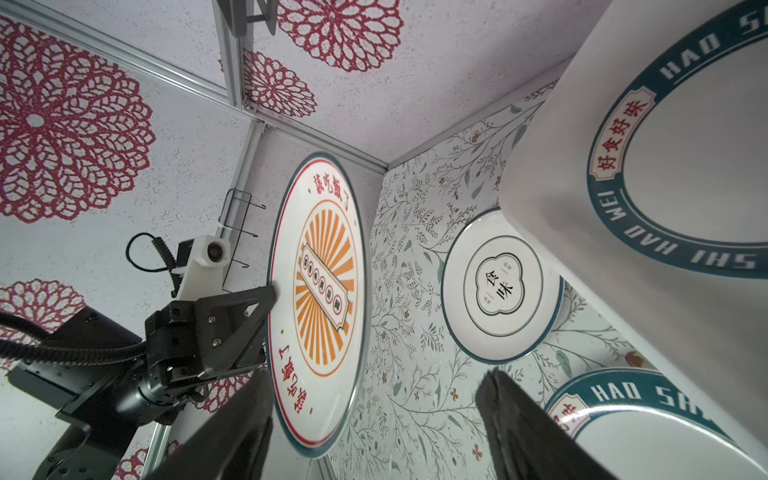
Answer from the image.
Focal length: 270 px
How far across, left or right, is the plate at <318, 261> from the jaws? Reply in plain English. About 4.8 centimetres to the left, I think.
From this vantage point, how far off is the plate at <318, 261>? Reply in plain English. Close to 20.1 centimetres.
